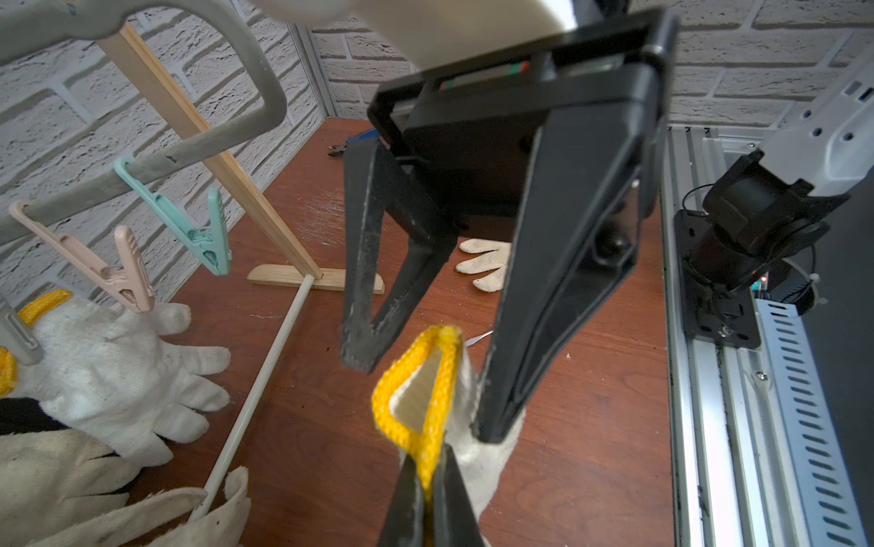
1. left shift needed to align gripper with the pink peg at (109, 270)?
Yes
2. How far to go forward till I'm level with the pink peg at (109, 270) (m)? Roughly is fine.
0.12 meters
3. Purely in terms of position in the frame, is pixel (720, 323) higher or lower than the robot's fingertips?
Higher
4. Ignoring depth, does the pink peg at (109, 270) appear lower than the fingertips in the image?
No
